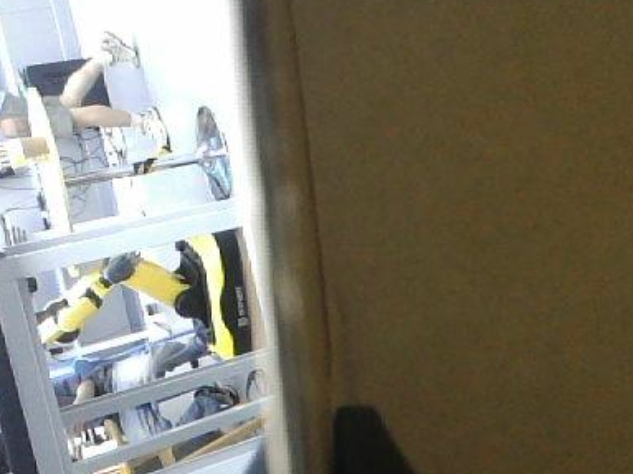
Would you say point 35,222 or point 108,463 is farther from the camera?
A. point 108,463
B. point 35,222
B
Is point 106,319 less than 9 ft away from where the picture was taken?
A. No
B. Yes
A
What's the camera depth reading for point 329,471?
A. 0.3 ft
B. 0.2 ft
A
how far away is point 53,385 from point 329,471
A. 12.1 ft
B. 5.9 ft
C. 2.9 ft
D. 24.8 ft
B
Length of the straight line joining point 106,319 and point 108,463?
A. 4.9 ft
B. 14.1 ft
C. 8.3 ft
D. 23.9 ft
C
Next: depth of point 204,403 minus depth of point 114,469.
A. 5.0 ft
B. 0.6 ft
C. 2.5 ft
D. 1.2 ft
C
